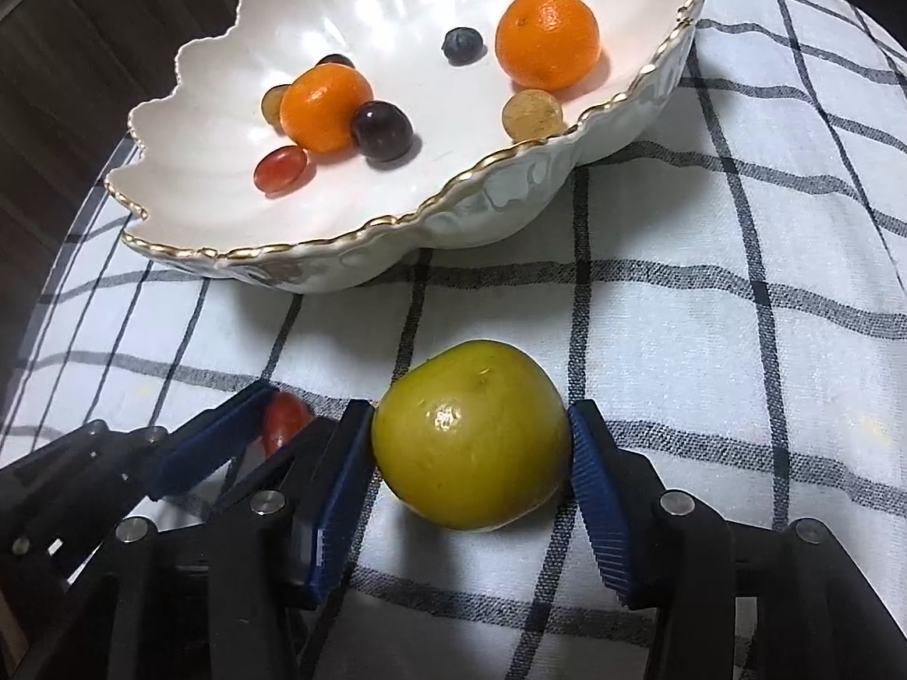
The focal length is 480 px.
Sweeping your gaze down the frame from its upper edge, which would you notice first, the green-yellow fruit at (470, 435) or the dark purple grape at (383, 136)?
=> the dark purple grape
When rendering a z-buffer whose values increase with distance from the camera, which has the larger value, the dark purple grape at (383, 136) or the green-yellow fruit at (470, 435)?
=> the dark purple grape
